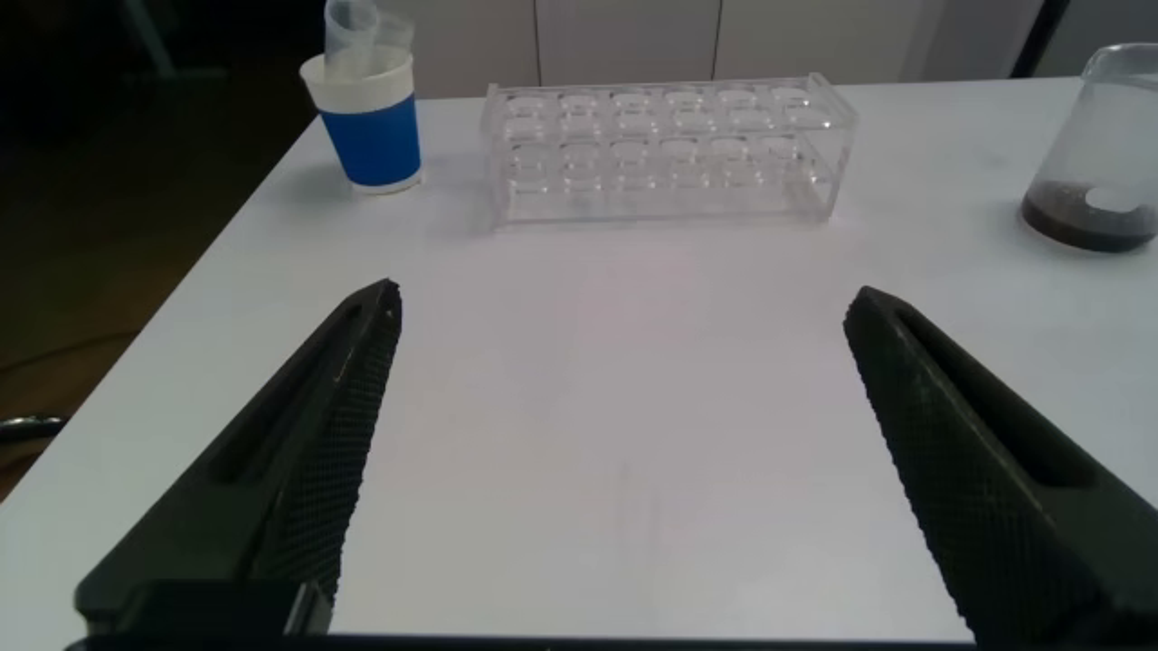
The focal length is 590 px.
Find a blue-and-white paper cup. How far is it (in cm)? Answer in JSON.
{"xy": [364, 105], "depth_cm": 40.2}
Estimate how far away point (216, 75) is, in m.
2.916
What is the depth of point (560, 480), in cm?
26.1
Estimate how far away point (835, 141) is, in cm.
37.5
